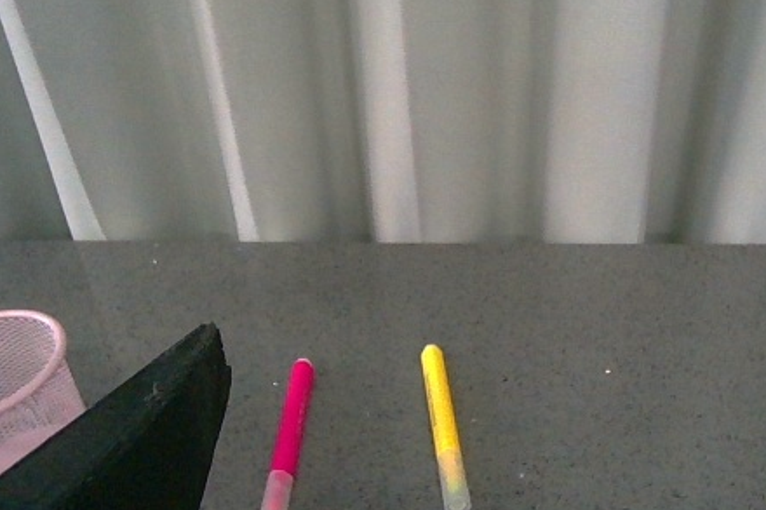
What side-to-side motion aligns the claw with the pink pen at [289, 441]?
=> Left: 10.5 cm.
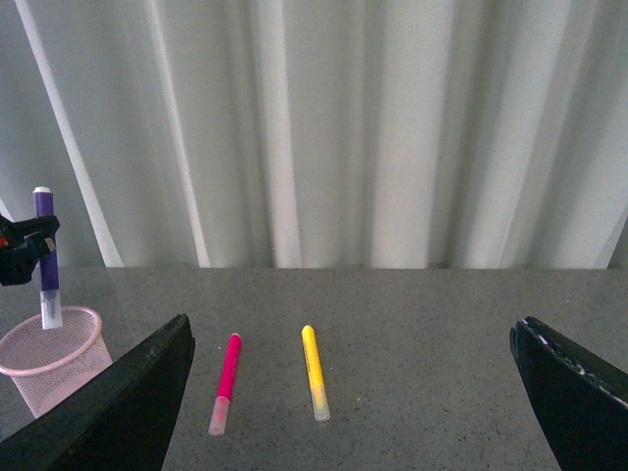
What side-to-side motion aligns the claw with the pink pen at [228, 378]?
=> Left: 10.6 cm.
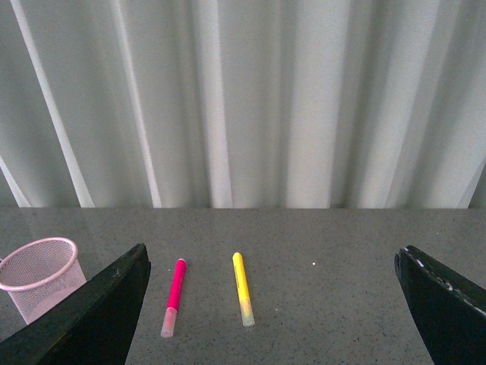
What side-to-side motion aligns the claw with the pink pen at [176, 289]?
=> Left: 10.7 cm.
